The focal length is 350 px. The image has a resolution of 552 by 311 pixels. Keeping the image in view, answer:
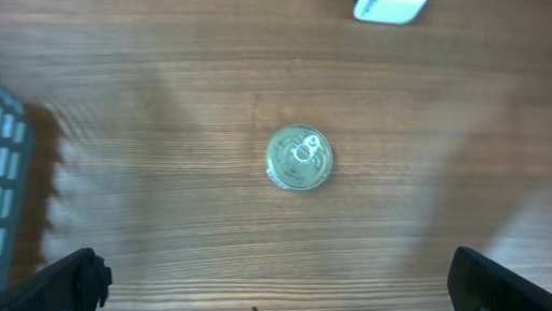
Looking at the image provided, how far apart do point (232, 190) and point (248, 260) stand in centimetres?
8.2

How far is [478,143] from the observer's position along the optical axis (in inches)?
18.63

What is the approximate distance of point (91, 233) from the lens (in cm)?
38.2

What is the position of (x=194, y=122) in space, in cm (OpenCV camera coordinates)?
(-9.9, -4.0, 42.2)

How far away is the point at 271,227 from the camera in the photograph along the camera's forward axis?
0.41 metres

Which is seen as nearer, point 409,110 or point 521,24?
point 409,110

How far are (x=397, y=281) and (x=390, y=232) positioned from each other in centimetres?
5.8

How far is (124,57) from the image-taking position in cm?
42.5

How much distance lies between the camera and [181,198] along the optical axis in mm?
403

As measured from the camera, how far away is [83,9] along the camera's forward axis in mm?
429

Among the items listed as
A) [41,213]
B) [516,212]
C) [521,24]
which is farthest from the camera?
[521,24]

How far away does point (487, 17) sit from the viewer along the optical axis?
0.52m

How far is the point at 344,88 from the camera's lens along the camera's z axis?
46.0cm

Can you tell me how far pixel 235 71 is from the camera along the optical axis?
0.44m

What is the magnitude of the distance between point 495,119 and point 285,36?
317mm

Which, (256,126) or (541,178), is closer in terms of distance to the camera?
(256,126)

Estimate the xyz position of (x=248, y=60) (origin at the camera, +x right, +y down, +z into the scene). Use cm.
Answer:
(-3.6, -12.3, 44.7)

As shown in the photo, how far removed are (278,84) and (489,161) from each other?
1.001 ft

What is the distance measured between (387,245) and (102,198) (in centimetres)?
33.8

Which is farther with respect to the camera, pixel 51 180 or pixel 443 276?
pixel 443 276

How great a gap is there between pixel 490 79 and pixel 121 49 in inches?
19.99

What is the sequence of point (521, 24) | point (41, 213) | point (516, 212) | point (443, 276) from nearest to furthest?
point (41, 213), point (443, 276), point (516, 212), point (521, 24)

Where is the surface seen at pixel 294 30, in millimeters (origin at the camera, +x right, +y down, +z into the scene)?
(25, -170, 466)
